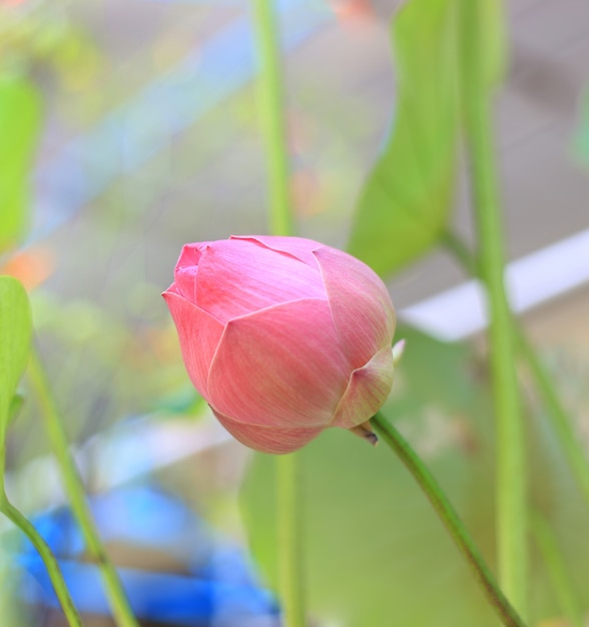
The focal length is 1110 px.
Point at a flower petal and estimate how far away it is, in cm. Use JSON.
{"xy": [279, 367], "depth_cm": 39.8}
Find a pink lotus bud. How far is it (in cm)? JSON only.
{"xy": [283, 338], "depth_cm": 39.7}
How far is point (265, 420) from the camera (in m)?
0.404
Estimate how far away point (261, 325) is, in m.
0.394
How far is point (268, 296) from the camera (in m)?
0.401
